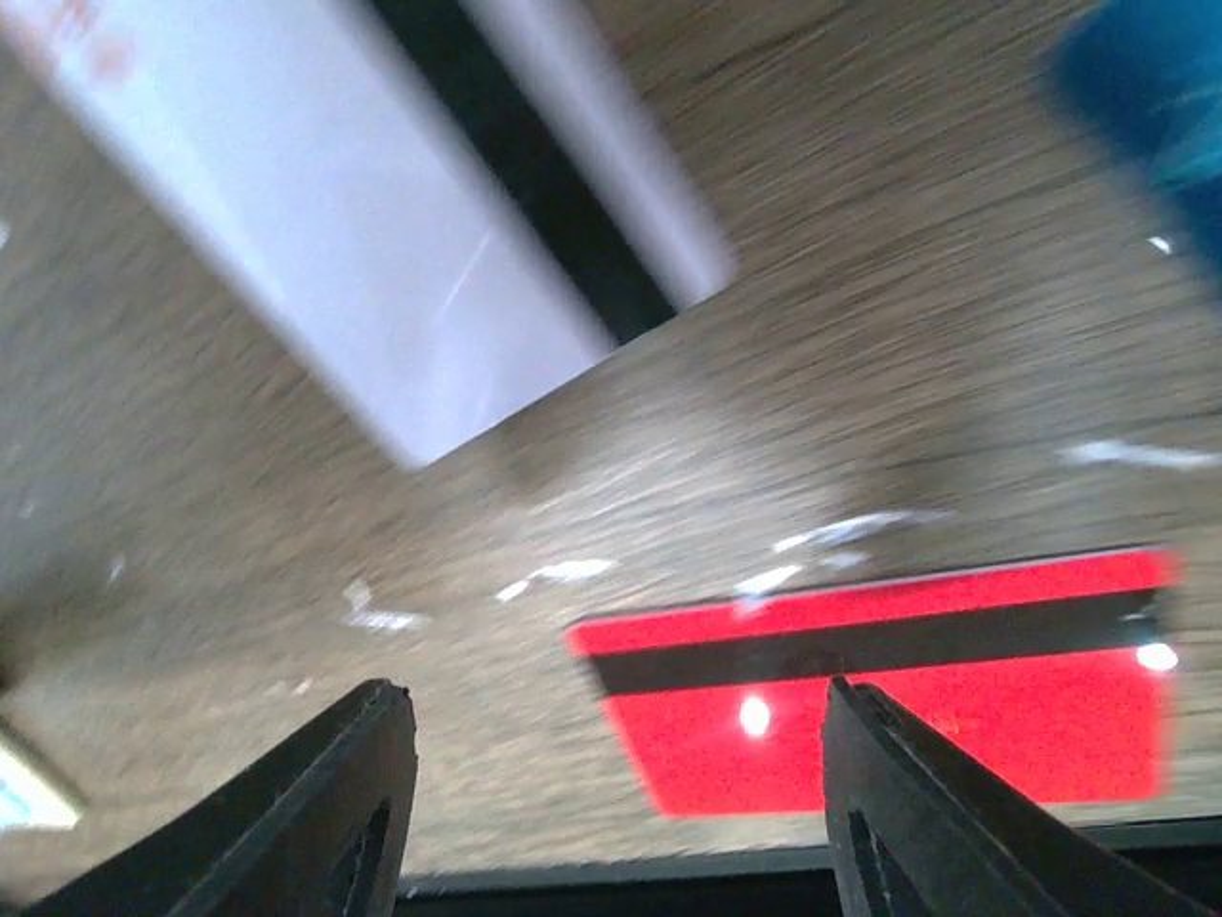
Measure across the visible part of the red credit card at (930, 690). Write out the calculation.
True size ≈ 8.7 cm
Edge pixels: (608, 715), (1167, 672)
Size in the image = √((1167 − 608)² + (715 − 672)²) = 561 px
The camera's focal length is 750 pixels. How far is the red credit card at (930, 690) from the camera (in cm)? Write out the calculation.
Distance from the camera = focal length × true size ÷ size in the image = 750 × 8.7 ÷ 561 = 11.6 cm
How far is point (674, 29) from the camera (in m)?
0.07
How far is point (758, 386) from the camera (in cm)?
9.4
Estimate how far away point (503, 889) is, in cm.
20.1
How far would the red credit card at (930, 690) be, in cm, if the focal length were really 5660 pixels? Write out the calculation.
Distance from the camera = focal length × true size ÷ size in the image = 5660 × 8.7 ÷ 561 = 87.8 cm
